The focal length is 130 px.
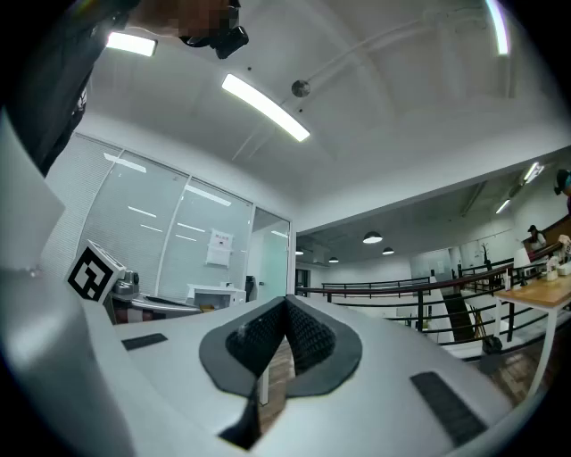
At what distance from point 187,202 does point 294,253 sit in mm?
2068

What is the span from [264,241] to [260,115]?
90.72 inches

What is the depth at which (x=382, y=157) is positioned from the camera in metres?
1.887

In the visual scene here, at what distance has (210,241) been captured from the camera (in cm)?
166.8

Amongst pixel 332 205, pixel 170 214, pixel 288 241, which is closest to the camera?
pixel 170 214

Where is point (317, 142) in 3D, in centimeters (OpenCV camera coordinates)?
(60.1, -172.5, 236.1)

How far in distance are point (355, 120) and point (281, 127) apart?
1.592 meters

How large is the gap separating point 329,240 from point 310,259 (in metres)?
1.874

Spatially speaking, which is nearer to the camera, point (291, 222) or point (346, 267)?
point (291, 222)

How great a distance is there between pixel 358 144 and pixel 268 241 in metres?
2.749

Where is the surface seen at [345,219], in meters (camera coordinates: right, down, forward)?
(1.007, -0.183, 2.194)

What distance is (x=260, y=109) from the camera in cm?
124.3

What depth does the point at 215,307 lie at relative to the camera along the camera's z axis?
1.046 meters

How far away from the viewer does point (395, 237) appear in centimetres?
500.5

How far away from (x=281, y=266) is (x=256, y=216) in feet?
3.593

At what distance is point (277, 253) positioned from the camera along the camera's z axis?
110.04 inches

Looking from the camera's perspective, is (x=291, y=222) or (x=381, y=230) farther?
(x=381, y=230)

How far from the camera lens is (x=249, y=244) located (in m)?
2.076

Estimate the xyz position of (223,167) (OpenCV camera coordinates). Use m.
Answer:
(-1.059, -1.049, 2.032)

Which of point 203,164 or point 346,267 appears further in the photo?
point 346,267

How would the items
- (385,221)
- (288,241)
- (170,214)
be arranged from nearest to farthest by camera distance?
(170,214), (288,241), (385,221)

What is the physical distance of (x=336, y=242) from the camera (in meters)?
7.051

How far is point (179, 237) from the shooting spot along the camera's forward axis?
4.619 ft
